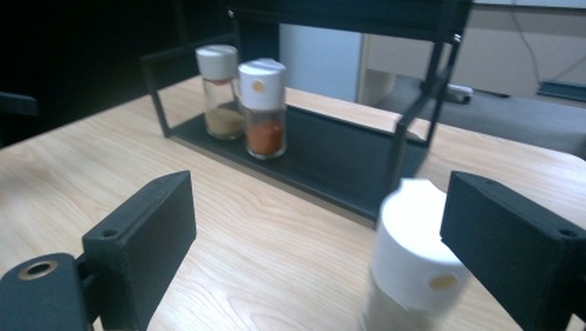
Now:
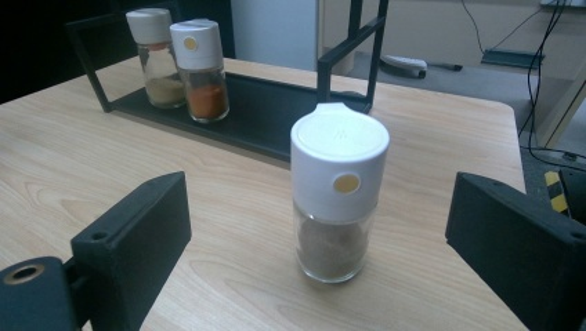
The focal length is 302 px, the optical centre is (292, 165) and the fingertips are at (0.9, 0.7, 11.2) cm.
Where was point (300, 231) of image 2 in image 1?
[372, 302]
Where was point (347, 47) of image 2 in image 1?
[420, 105]
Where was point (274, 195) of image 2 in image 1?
[333, 246]
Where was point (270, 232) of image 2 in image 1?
[331, 289]
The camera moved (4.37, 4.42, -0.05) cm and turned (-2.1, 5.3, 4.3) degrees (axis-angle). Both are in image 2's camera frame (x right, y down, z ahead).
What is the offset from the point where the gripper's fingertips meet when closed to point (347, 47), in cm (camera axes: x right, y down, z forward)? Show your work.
Match in image 1: (420, 105)
Lens distortion: small
Corrected for the turn = (420, 105) rotated by (2.1, -5.3, -4.3) degrees = (384, 87)
Shift in y = 87 - 47 = 40 px
Pixels from centre = 87 - 165 = -78 px
Depth = (focal length · move down - pixels from centre · move ahead) / shift = (302 · 4.42 - (-78) · (-0.05)) / 40 = (1334.84 - 3.9) / 40 = 1330.94 / 40 = 33.3 cm
Right of the camera = (x - centre x) · depth / focal length = (347 - 292) · 33.3 / 302 = 6.1 cm
Down from the camera = (y - centre y) · depth / focal length = (47 - 165) · 33.3 / 302 = -13.0 cm
Offset = (right, down, depth) - fingertips = (6.1, -13.0, 33.3) - (0.9, 0.7, 11.2) = (5.2, -13.7, 22.1) cm
Is that point where the fingertips would close? no
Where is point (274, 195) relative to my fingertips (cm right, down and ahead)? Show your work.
Match in image 1: (333, 246)
Lens distortion: small
Corrected for the turn = (333, 246) rotated by (2.1, -5.3, -4.3) degrees = (310, 231)
Shift in x = 310 - 274 = 36 px
Pixels from centre = 310 - 292 = 18 px
Depth = (focal length · move right - pixels from centre · move ahead) / shift = (302 · 4.37 - 18 · (-0.05)) / 36 = (1319.74 - (-0.9)) / 36 = 1320.64 / 36 = 36.7 cm
Right of the camera = (x - centre x) · depth / focal length = (274 - 292) · 36.7 / 302 = -2.2 cm
Down from the camera = (y - centre y) · depth / focal length = (195 - 165) · 36.7 / 302 = 3.6 cm
Offset = (right, down, depth) - fingertips = (-2.2, 3.6, 36.7) - (0.9, 0.7, 11.2) = (-3.1, 2.9, 25.5) cm
Is that point where the fingertips would close? no
